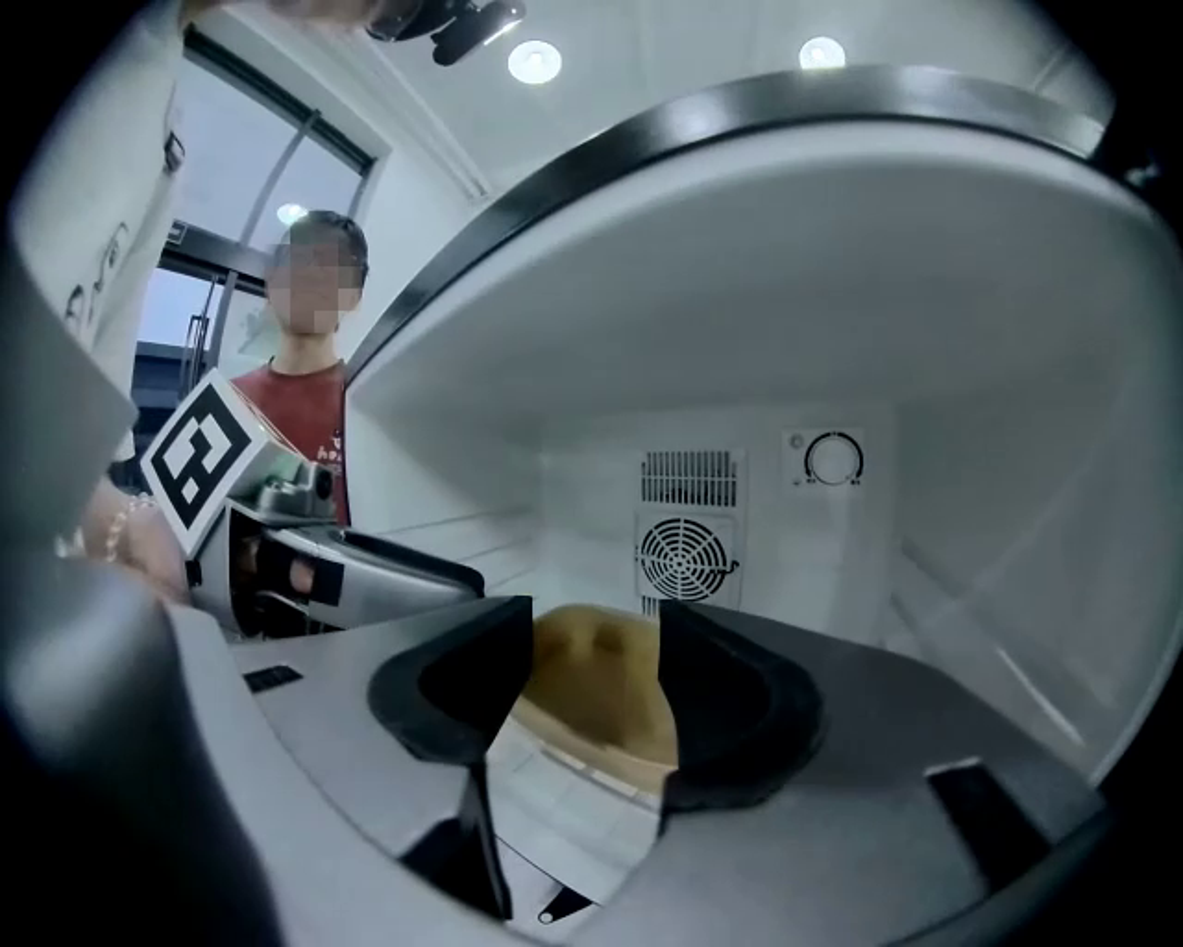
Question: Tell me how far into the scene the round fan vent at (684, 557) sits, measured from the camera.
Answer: It's about 23.5 cm away.

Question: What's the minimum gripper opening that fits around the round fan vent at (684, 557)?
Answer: It measures about 8.2 cm.

